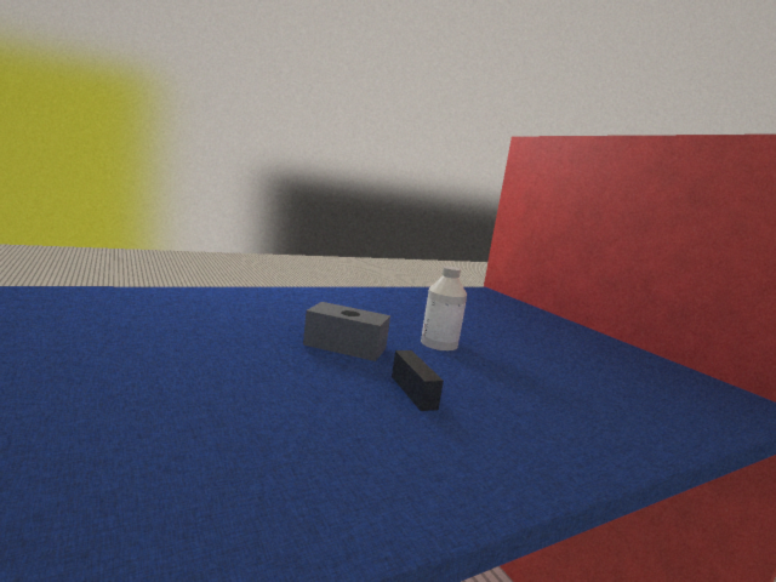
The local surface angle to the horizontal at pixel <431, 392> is 90°.
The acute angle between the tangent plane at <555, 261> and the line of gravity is 0°.
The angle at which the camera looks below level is 14°.
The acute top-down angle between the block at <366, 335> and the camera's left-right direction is 15°.
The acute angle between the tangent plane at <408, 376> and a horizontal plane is 90°.
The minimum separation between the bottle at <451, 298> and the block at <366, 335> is 3.0 inches.
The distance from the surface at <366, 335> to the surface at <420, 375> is 5.8 inches.
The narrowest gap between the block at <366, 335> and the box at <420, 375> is 2.2 inches.
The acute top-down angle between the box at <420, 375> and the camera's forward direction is 23°.
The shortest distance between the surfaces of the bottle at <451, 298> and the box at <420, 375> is 5.4 inches.
